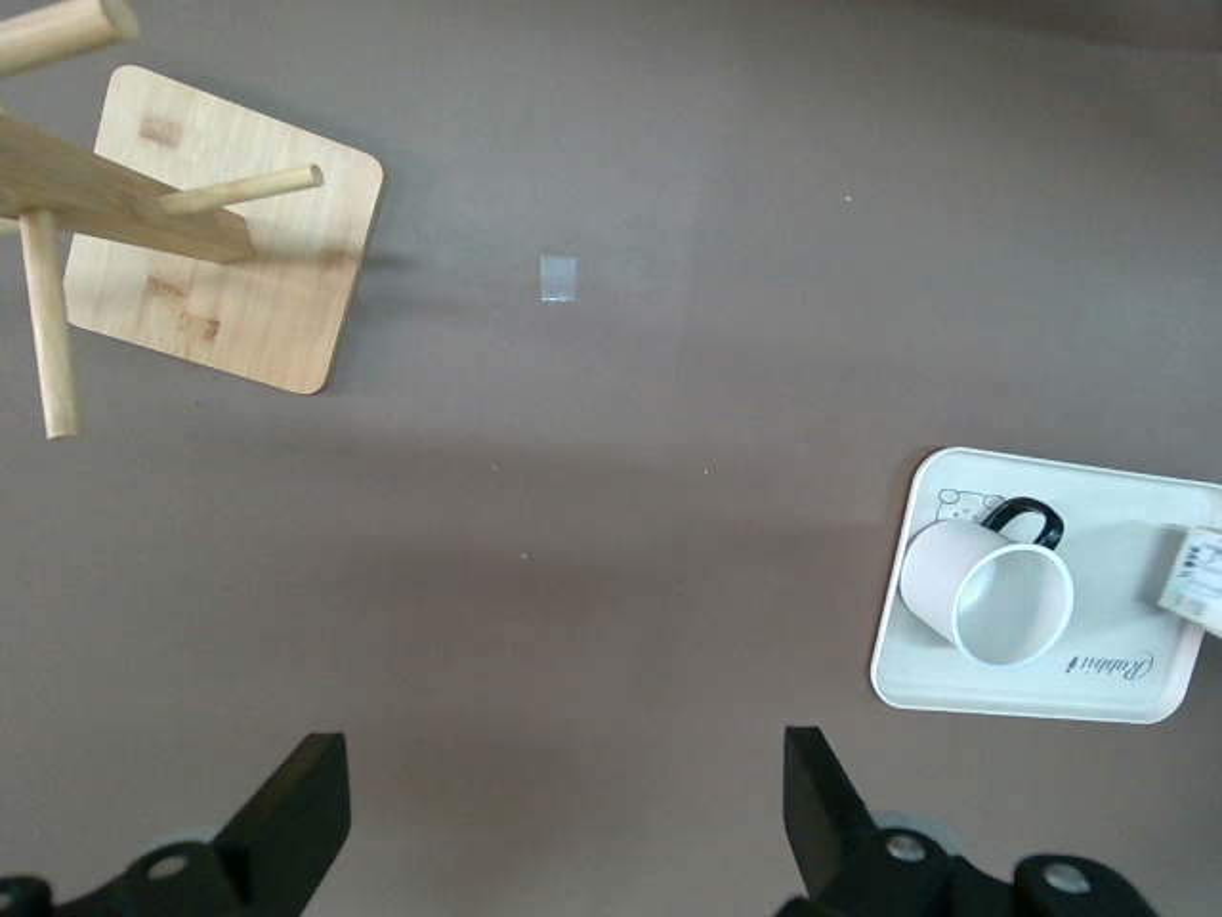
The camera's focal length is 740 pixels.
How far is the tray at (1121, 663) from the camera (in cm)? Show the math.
Real size ~ 22.1 cm
Edges: (1028, 715), (1065, 463)
Size in the image = sqrt((1065 - 1028)**2 + (715 - 463)**2) = 255 px
Distance = focal length * real size / size in the image = 740 * 22.1 / 255 = 64.1 cm
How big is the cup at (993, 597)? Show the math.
Real size ~ 10.9 cm
Edges: (969, 520), (1015, 665)
Size in the image = sqrt((1015 - 969)**2 + (665 - 520)**2) = 152 px
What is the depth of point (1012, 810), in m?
0.654
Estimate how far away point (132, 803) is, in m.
0.523
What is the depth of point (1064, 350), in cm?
57.9
